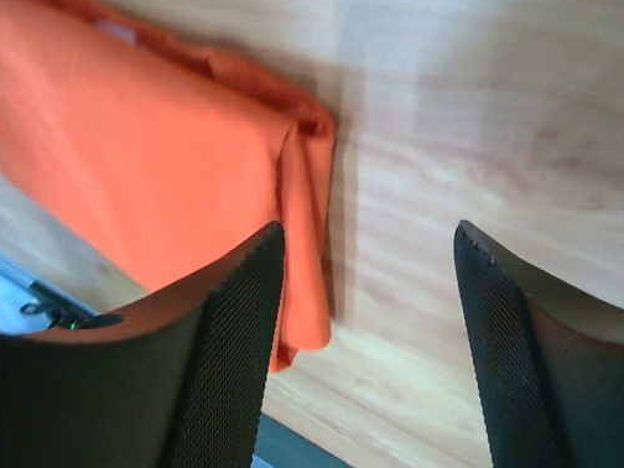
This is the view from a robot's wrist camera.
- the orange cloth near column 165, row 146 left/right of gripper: left
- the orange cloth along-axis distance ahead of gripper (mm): 60
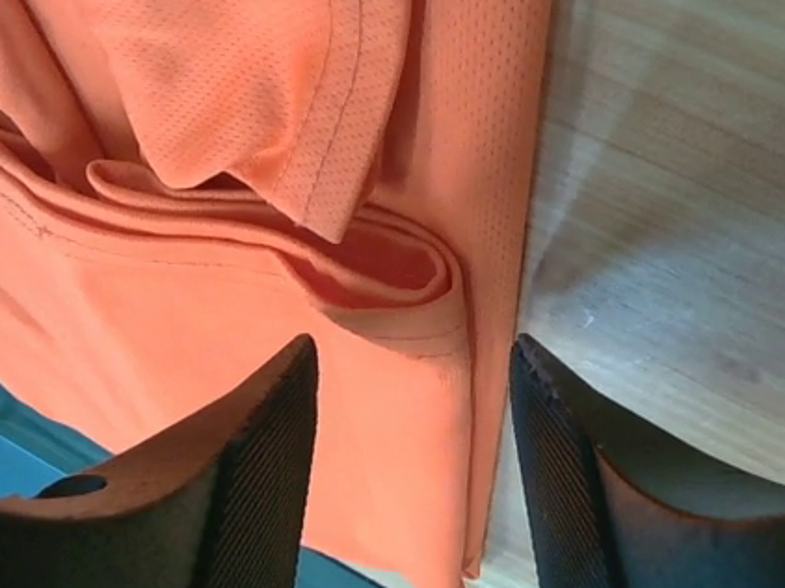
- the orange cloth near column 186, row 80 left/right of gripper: left
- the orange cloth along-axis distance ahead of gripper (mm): 23
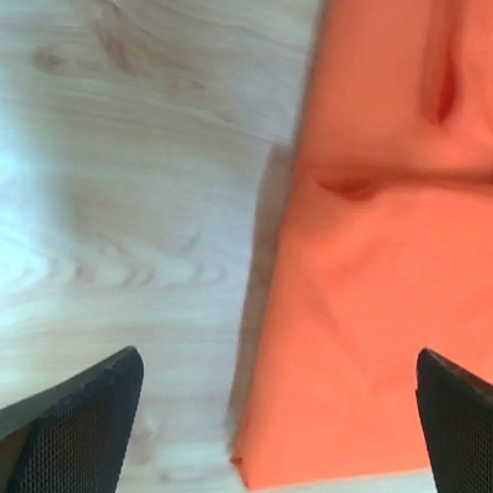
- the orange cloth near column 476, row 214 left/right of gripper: right
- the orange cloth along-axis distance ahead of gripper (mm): 79
